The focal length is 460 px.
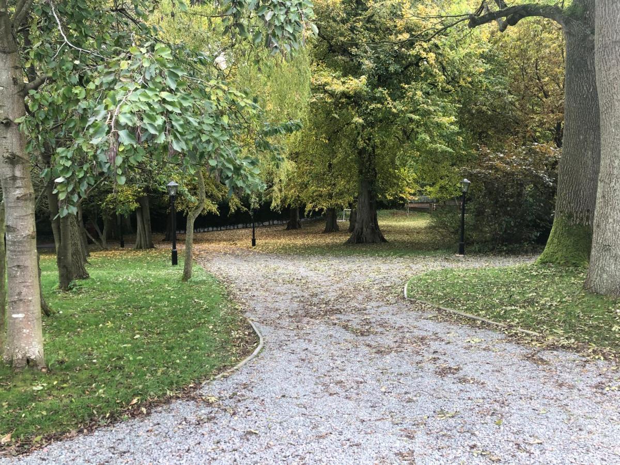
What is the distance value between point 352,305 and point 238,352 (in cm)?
318

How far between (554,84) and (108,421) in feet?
64.1

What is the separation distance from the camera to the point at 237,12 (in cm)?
451

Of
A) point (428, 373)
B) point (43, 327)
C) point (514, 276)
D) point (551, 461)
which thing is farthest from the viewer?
point (514, 276)

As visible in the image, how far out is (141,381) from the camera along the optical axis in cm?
448

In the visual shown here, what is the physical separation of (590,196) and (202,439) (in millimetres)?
9066

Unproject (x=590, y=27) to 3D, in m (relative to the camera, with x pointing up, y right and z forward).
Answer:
(4.01, 5.47, 8.97)

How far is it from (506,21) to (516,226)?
6504mm

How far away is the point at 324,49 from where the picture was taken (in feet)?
52.6

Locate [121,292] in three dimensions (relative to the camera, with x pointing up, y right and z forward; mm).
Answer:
(-1216, -3816, 9281)

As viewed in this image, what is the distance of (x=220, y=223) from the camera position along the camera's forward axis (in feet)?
111

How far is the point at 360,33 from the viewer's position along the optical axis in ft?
51.4

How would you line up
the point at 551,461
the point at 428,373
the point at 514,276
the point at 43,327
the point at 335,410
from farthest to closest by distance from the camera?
1. the point at 514,276
2. the point at 43,327
3. the point at 428,373
4. the point at 335,410
5. the point at 551,461

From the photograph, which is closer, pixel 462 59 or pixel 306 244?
pixel 462 59

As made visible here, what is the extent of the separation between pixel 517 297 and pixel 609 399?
11.9ft

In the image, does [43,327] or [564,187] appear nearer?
[43,327]

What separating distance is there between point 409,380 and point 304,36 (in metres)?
3.55

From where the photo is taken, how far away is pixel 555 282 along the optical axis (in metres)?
8.19

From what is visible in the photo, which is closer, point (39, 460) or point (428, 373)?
point (39, 460)

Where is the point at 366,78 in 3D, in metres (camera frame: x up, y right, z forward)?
(5.00, 1.83, 14.89)

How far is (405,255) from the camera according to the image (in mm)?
15500

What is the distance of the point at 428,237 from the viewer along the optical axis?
21562mm

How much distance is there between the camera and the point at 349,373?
4.94m
